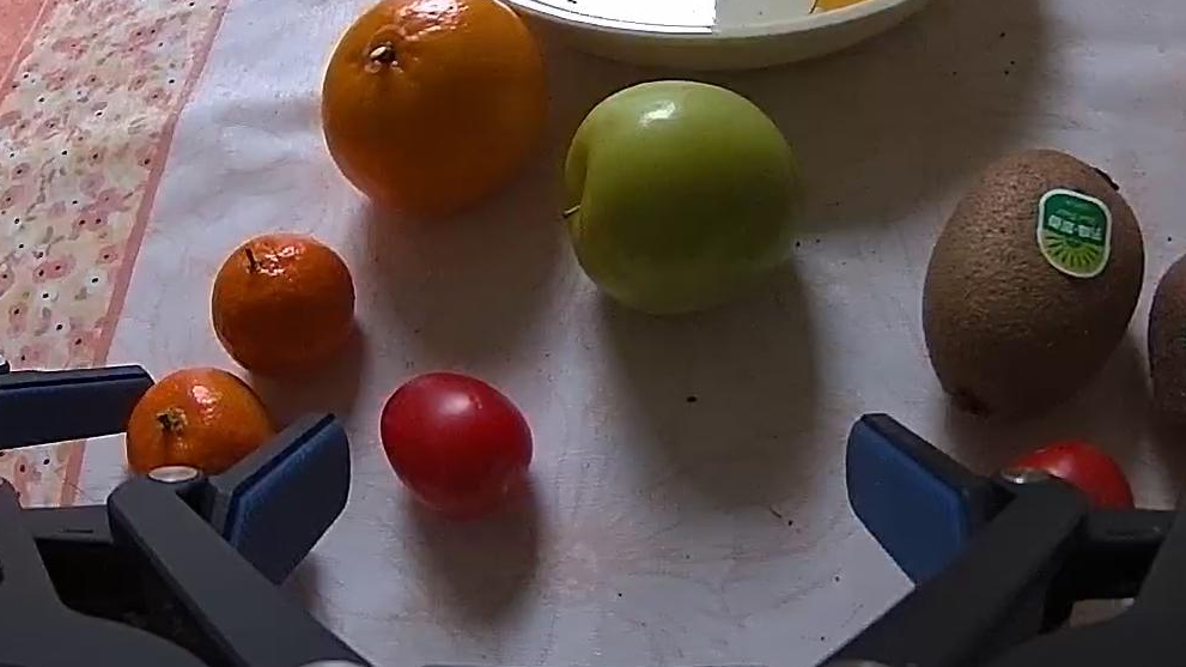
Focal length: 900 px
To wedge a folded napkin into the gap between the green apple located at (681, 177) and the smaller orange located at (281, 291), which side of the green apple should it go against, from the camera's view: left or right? left
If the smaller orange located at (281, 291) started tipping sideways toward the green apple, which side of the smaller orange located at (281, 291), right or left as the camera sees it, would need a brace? right
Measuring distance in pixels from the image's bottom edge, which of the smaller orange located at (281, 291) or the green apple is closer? the smaller orange
